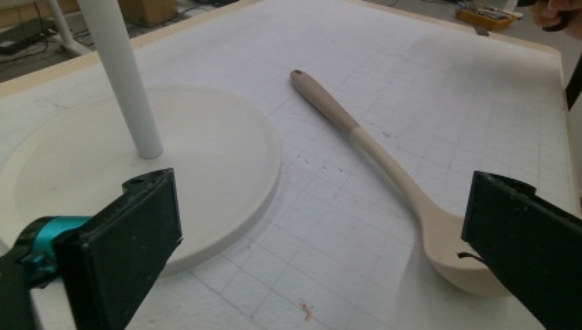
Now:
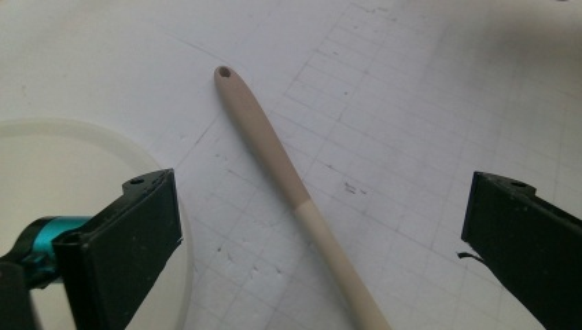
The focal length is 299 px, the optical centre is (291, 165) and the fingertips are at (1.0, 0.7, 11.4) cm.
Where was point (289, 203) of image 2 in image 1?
[345, 131]
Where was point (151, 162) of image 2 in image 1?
[254, 108]
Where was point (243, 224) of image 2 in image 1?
[314, 146]
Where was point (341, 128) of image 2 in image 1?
[376, 106]
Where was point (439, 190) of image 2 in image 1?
[451, 140]
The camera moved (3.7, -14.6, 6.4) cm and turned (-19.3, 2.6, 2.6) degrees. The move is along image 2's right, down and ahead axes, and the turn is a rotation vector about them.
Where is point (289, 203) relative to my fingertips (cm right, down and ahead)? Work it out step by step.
Same point in image 1: (345, 131)
Lens distortion: small
Corrected for the turn = (345, 131) rotated by (19.3, -2.6, -2.6) degrees = (332, 19)
Shift in y = 19 - 203 = -184 px
Pixels from centre = 19 - 165 = -146 px
Depth = (focal length * move down - pixels from centre * move ahead) / shift = (299 * (-14.6) - (-146) * 6.4) / (-184) = (-4365.4 - (-934.4)) / (-184) = -3431 / (-184) = 18.6 cm
Right of the camera = (x - centre x) * depth / focal length = (289 - 291) * 18.6 / 299 = -0.1 cm
Down from the camera = (y - centre y) * depth / focal length = (203 - 165) * 18.6 / 299 = 2.4 cm
Offset = (right, down, depth) - fingertips = (-0.1, 2.4, 18.6) - (1.0, 0.7, 11.4) = (-1.1, 1.7, 7.2) cm
If I closed now, would that point be between the fingertips? no
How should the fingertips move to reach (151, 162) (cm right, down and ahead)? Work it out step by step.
Same point in image 1: (254, 108)
Lens distortion: small
Corrected for the turn = (254, 108) rotated by (19.3, -2.6, -2.6) degrees = (229, -7)
Shift in y = -7 - 162 = -169 px
Pixels from centre = -7 - 165 = -172 px
Depth = (focal length * move down - pixels from centre * move ahead) / shift = (299 * (-14.6) - (-172) * 6.4) / (-169) = (-4365.4 - (-1100.8)) / (-169) = -3264.6 / (-169) = 19.3 cm
Right of the camera = (x - centre x) * depth / focal length = (151 - 291) * 19.3 / 299 = -9.0 cm
Down from the camera = (y - centre y) * depth / focal length = (162 - 165) * 19.3 / 299 = -0.2 cm
Offset = (right, down, depth) - fingertips = (-9.0, -0.2, 19.3) - (1.0, 0.7, 11.4) = (-10.0, -0.9, 7.9) cm
If I closed now, would that point be between the fingertips? no
